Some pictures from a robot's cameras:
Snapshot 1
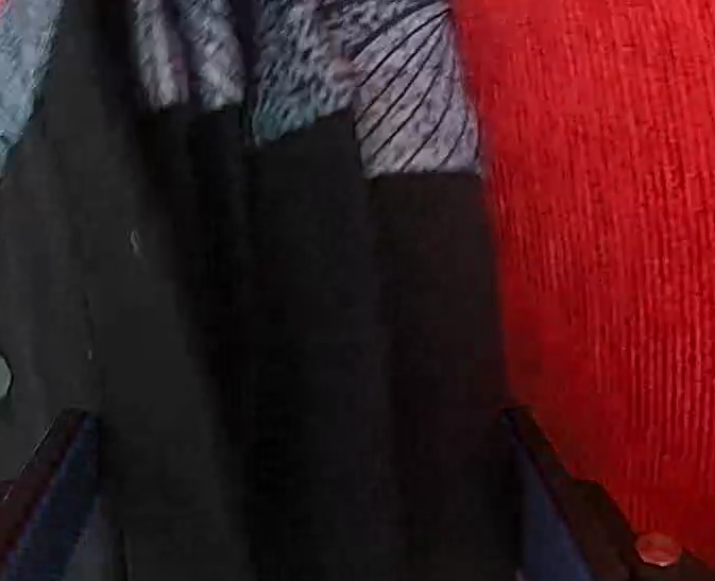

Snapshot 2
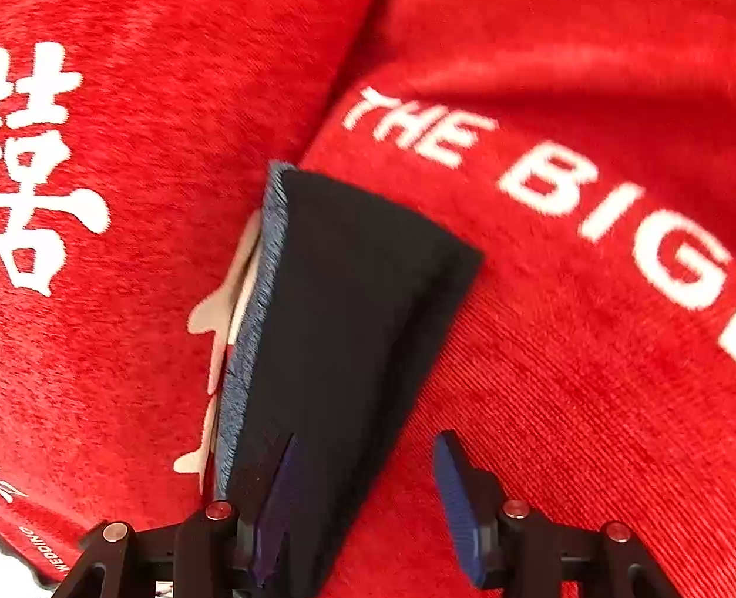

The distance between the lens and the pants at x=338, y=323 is 15.9 centimeters.
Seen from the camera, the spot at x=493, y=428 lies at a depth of 11.7 centimeters.
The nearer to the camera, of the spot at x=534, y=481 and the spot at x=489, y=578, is the spot at x=489, y=578.
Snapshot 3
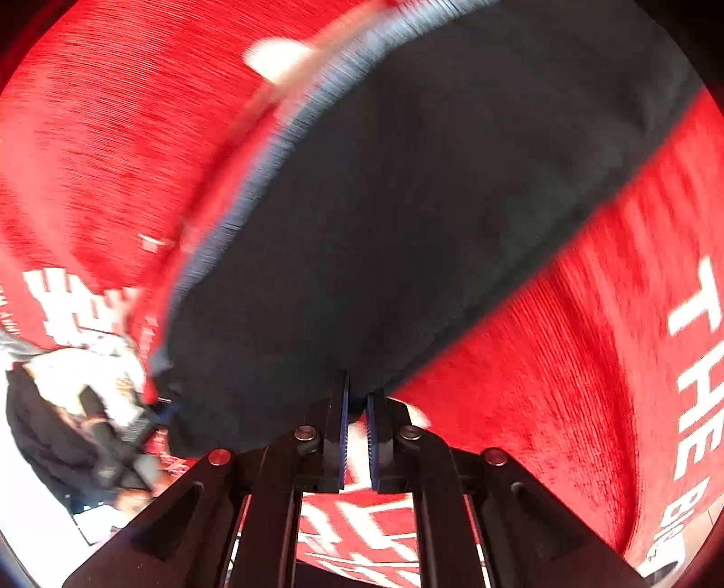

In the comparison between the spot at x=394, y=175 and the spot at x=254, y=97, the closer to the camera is the spot at x=394, y=175.
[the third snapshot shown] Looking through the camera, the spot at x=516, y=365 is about 11.0 centimeters away.
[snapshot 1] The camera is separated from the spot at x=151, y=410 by 11.0 centimeters.
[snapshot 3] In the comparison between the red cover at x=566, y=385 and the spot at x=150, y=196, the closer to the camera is the red cover at x=566, y=385.
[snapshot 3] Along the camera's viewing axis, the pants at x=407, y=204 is 12.3 centimeters out.
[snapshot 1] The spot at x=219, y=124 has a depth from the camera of 11.3 centimeters.
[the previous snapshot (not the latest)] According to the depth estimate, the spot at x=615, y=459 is 8.5 centimeters from the camera.
